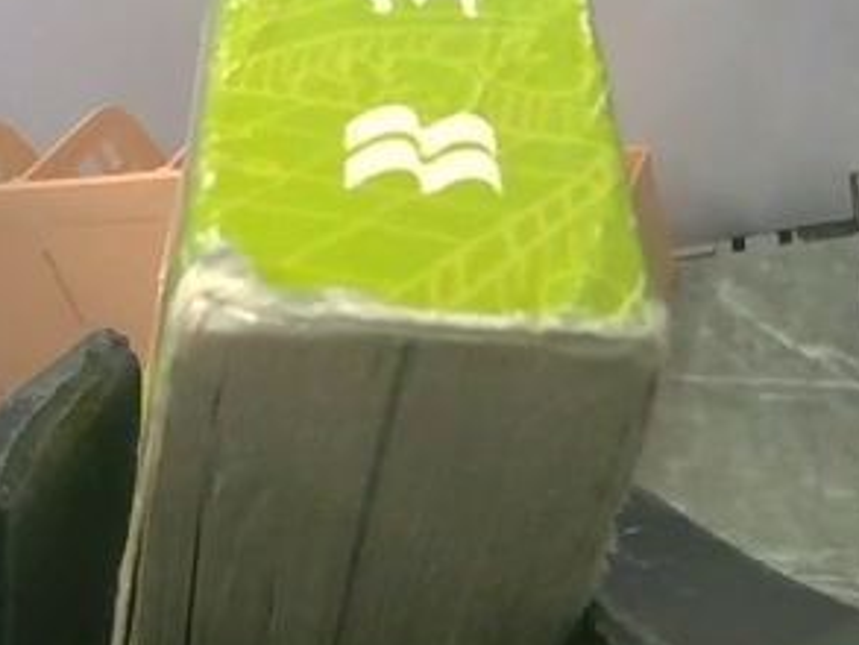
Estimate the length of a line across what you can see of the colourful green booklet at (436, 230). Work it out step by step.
True span ~ 2.4 cm
Opposite edges: (190, 194), (639, 261)
Span in pixels = sqrt((639 - 190)**2 + (261 - 194)**2) = 454 px
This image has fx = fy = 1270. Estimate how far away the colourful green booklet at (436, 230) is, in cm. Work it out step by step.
Distance = focal length * true span / span in pixels = 1270 * 2.4 / 454 = 6.7 cm
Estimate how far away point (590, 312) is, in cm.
6.4
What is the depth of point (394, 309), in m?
0.063
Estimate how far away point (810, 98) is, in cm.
79.7
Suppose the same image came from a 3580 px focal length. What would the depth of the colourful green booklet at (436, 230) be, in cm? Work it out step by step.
Distance = focal length * true span / span in pixels = 3580 * 2.4 / 454 = 18.9 cm
